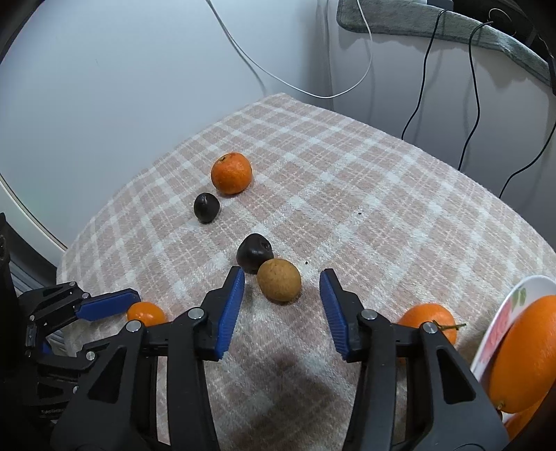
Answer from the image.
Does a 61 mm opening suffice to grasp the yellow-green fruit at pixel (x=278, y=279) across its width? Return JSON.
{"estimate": true}
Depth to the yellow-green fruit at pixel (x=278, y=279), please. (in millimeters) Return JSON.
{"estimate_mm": 118}
